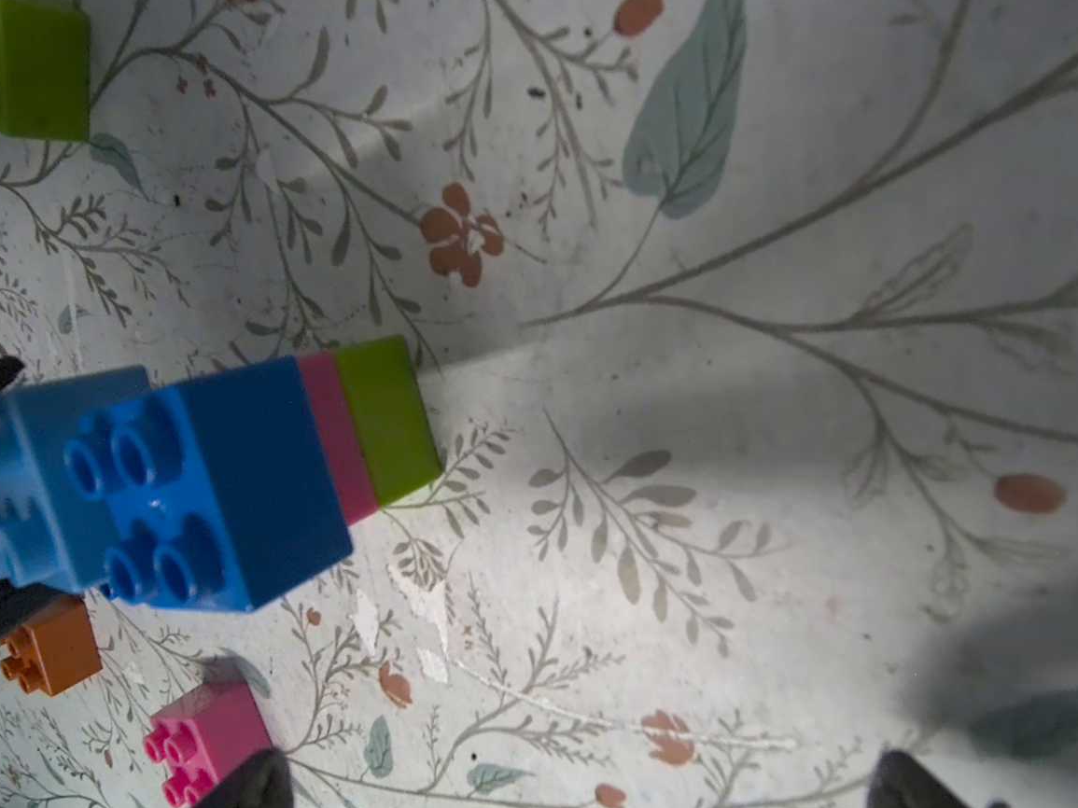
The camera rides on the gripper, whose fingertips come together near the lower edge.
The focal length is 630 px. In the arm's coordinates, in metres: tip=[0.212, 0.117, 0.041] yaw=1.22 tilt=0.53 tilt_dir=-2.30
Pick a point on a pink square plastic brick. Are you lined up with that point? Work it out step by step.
Pink square plastic brick: at (205, 734)
Going straight down, the gripper lands at: (676, 653)
Error right in the image ≈ -0.151 m
Error up in the image ≈ -0.070 m
Image right, in the arm's axes = (cos(yaw), sin(yaw)) = (cos(1.22), sin(1.22)) = (0.344, 0.939)
Image up, in the arm's axes = (-sin(yaw), cos(yaw)) = (-0.939, 0.344)
Move = error right × image right + error up × image up = -0.151 × (0.344, 0.939) + (-0.070) × (-0.939, 0.344) = (0.014, -0.166) m
New position = tip + move = (0.212, 0.117) + (0.014, -0.166) = (0.226, -0.049) m
Length of the move = √(0.014² + (-0.166)²) = 0.167 m
Lined up (within 0.02 m)? 0.167 ≥ 0.02, so no
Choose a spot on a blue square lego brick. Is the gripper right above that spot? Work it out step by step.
Blue square lego brick: at (37, 536)
Going straight down, the gripper lands at: (676, 653)
Error right in the image ≈ -0.085 m
Error up in the image ≈ 0.029 m
Image right, in the arm's axes = (cos(yaw), sin(yaw)) = (cos(1.22), sin(1.22)) = (0.344, 0.939)
Image up, in the arm's axes = (-sin(yaw), cos(yaw)) = (-0.939, 0.344)
Move = error right × image right + error up × image up = -0.085 × (0.344, 0.939) + 0.029 × (-0.939, 0.344) = (-0.056, -0.070) m
New position = tip + move = (0.212, 0.117) + (-0.056, -0.070) = (0.156, 0.047) m
Length of the move = √((-0.056)² + (-0.070)²) = 0.090 m
Lined up (within 0.02 m)? 0.090 ≥ 0.02, so no
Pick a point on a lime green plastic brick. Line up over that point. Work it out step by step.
Lime green plastic brick: at (12, 54)
Going straight down, the gripper lands at: (676, 653)
Error right in the image ≈ -0.172 m
Error up in the image ≈ 0.114 m
Image right, in the arm's axes = (cos(yaw), sin(yaw)) = (cos(1.22), sin(1.22)) = (0.344, 0.939)
Image up, in the arm's axes = (-sin(yaw), cos(yaw)) = (-0.939, 0.344)
Move = error right × image right + error up × image up = -0.172 × (0.344, 0.939) + 0.114 × (-0.939, 0.344) = (-0.166, -0.122) m
New position = tip + move = (0.212, 0.117) + (-0.166, -0.122) = (0.046, -0.005) m
Length of the move = √((-0.166)² + (-0.122)²) = 0.206 m
Lined up before moving (within 0.02 m)? 0.206 ≥ 0.02, so no
